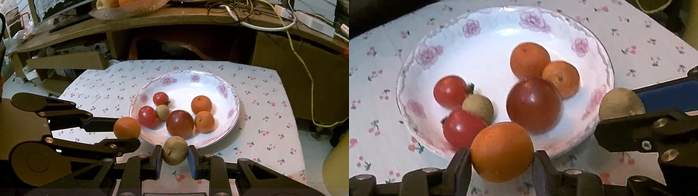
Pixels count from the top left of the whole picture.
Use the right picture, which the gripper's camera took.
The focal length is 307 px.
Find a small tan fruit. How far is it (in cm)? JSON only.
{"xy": [478, 108], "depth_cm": 23.6}
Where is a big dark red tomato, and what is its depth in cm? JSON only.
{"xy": [533, 104], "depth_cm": 22.0}
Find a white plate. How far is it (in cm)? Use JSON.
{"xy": [499, 22], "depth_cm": 31.5}
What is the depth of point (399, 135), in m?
0.258
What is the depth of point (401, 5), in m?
0.422
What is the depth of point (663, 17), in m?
0.767
